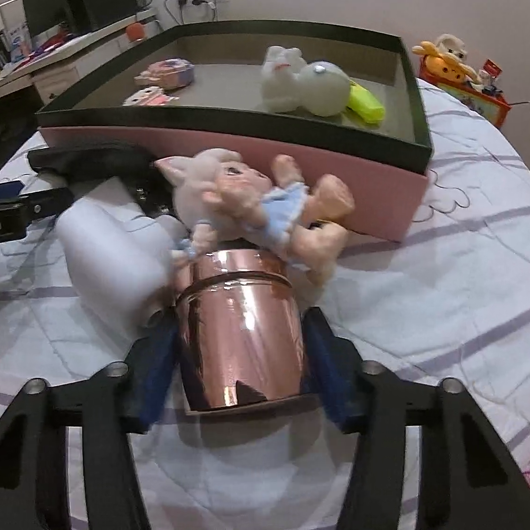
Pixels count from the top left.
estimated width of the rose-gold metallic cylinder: 0.04 m.
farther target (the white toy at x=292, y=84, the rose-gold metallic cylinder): The white toy.
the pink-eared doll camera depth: 0.11 m.
